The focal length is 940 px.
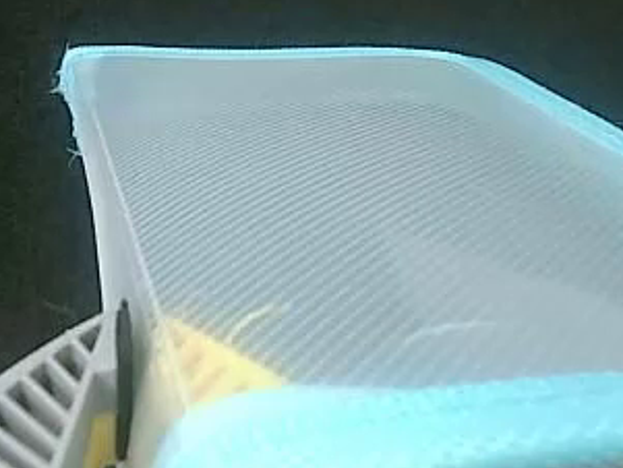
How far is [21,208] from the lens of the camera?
0.788 feet

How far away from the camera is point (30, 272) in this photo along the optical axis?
9.20 inches

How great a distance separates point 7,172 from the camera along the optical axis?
0.799 feet

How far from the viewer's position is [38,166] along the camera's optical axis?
24.6 centimetres

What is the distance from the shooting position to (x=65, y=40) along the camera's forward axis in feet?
0.868

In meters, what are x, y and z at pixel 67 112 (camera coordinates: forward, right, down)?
(0.255, -0.067, -0.033)

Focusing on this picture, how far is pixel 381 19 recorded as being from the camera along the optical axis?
287mm

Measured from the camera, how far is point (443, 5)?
0.970 feet

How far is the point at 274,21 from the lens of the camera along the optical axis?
28.0cm

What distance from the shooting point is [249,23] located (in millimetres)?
278
